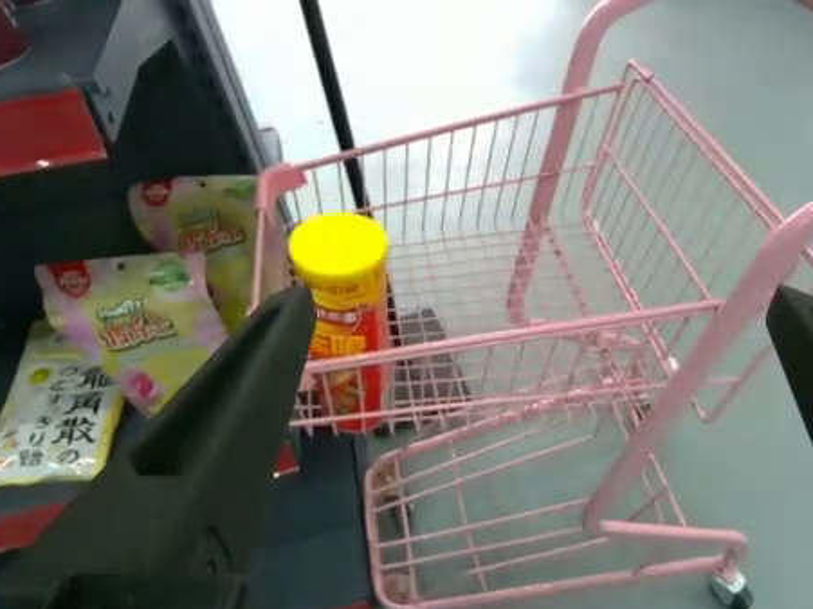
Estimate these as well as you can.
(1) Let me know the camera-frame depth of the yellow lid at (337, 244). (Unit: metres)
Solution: 0.418 metres
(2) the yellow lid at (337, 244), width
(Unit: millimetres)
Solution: 68 millimetres
